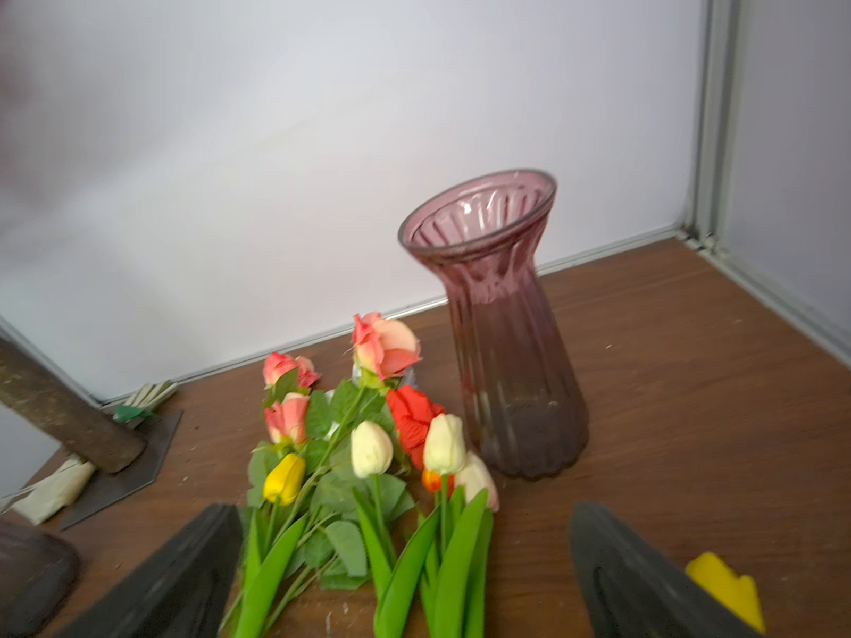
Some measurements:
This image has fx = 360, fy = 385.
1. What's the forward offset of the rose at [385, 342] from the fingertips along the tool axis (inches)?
10.4 in
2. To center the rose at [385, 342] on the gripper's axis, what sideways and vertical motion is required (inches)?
left by 0.4 in, then down by 3.8 in
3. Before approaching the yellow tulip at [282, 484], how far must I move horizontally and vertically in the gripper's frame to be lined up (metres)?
left by 0.116 m, then down by 0.220 m
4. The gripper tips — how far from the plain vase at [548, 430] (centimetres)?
21.4 cm
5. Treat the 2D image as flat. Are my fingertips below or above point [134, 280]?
below
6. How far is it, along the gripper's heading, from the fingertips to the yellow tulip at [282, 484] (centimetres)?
19.9 cm
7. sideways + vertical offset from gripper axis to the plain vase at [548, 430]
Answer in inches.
right by 4.5 in, then down by 4.1 in
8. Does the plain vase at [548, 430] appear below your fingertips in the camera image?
no
